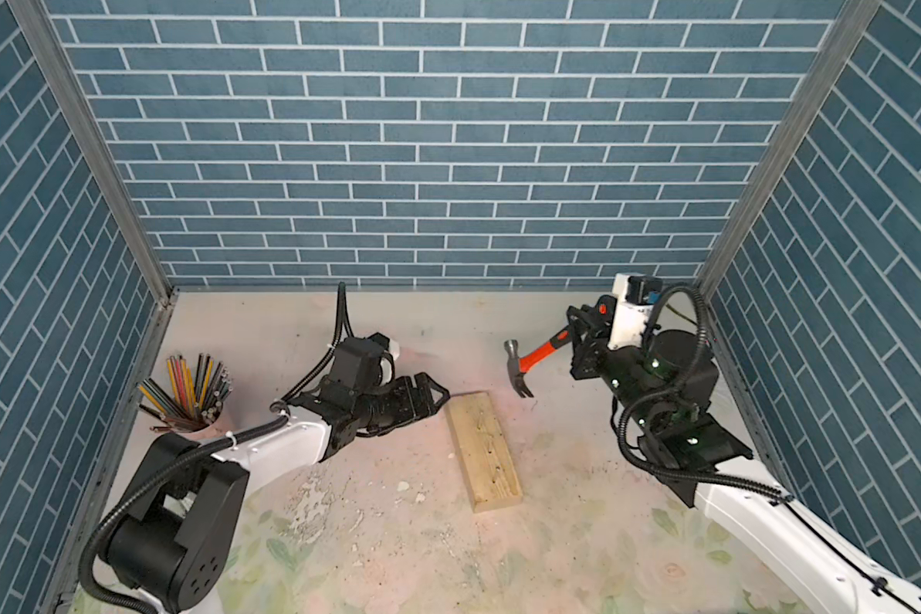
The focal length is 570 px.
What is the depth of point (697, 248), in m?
1.214
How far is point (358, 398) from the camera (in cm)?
77.7
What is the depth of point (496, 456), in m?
0.942
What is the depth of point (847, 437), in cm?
87.0
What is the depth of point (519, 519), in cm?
91.6
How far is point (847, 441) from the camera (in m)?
0.868
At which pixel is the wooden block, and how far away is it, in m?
(483, 452), 0.944 m
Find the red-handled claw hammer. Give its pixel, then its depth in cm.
(518, 364), 91.8 cm
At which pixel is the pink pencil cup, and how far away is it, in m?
(183, 423), 0.865 m
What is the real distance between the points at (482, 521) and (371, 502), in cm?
18.1
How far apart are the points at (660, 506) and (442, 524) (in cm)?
36.0
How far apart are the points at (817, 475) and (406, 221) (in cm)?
84.2
